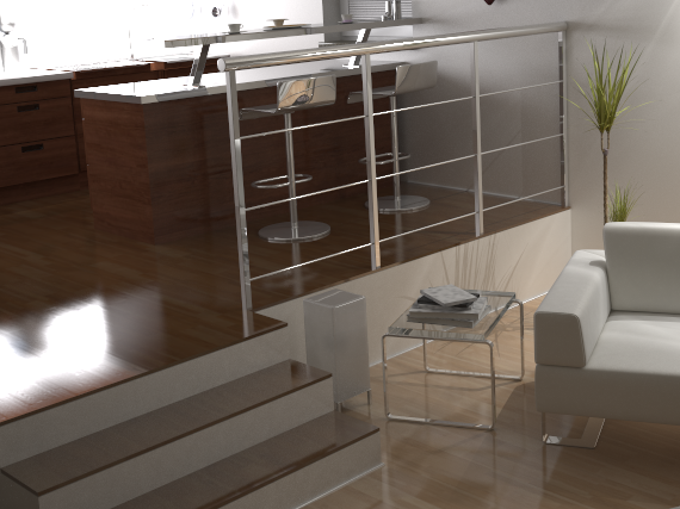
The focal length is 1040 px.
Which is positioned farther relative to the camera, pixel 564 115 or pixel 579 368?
pixel 564 115

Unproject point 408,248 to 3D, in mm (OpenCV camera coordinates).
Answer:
(343, -33, 5204)

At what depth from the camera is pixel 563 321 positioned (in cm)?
374

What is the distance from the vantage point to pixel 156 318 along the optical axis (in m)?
4.37

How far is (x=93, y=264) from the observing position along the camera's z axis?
17.3 ft

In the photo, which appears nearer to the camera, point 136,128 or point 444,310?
point 444,310

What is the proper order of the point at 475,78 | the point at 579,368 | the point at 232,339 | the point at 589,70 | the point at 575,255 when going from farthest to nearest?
the point at 589,70 → the point at 475,78 → the point at 575,255 → the point at 232,339 → the point at 579,368

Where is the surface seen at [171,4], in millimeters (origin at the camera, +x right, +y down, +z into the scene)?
(-1307, -1943, 8049)

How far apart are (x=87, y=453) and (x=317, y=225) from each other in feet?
7.85

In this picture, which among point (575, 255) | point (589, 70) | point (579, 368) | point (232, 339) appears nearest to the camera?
point (579, 368)

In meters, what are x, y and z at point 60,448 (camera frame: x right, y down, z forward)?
(-0.92, 0.64, 3.60)

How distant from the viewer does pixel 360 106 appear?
640 centimetres

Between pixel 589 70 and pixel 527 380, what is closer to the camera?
pixel 527 380

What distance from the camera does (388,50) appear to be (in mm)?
4719

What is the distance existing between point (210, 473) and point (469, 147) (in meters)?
3.25

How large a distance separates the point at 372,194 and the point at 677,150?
1.69 meters

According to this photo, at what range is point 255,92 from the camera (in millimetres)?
5841

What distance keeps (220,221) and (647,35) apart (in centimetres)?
251

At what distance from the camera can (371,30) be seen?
6.93m

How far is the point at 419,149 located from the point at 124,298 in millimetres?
2604

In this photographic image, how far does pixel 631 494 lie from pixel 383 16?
3.67 meters

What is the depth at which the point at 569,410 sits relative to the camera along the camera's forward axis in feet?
12.6

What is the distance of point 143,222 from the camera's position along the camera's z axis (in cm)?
560
